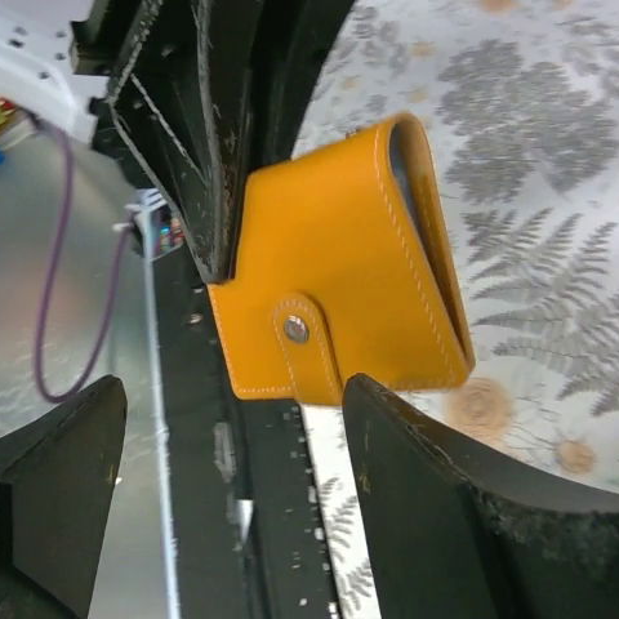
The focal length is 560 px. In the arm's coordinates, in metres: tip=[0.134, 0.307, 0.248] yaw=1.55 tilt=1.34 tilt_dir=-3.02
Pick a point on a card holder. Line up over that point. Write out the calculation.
Card holder: pixel (335, 303)
Where the gripper would land: (448, 486)
Gap right in the picture ≈ 0.020 m, ignoring height (the point only appears left of the landing spot because of the viewpoint)
Gap up in the picture ≈ 0.030 m
Picture right, in the arm's axes = (cos(yaw), sin(yaw)) = (cos(1.55), sin(1.55)) = (0.021, 1.000)
Picture up, in the arm's axes = (-sin(yaw), cos(yaw)) = (-1.000, 0.021)
Move = gap right · picture right + gap up · picture up = 0.020 · (0.021, 1.000) + 0.030 · (-1.000, 0.021) = (-0.030, 0.021) m
New position = tip + move = (0.134, 0.307) + (-0.030, 0.021) = (0.104, 0.328) m
Distance to move = √((-0.030)² + 0.021²) = 0.037 m
Lined up to begin with (within 0.02 m)? 0.037 ≥ 0.02, so no
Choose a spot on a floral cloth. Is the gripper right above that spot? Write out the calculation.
Floral cloth: pixel (591, 103)
Where the gripper would land: (448, 486)
Gap right in the picture ≈ 0.132 m
Gap up in the picture ≈ 0.236 m
Picture right, in the arm's axes = (cos(yaw), sin(yaw)) = (cos(1.55), sin(1.55)) = (0.021, 1.000)
Picture up, in the arm's axes = (-sin(yaw), cos(yaw)) = (-1.000, 0.021)
Move = gap right · picture right + gap up · picture up = 0.132 · (0.021, 1.000) + 0.236 · (-1.000, 0.021) = (-0.233, 0.137) m
New position = tip + move = (0.134, 0.307) + (-0.233, 0.137) = (-0.099, 0.444) m
Distance to move = √((-0.233)² + 0.137²) = 0.270 m
Lined up (within 0.02 m)? 0.270 ≥ 0.02, so no
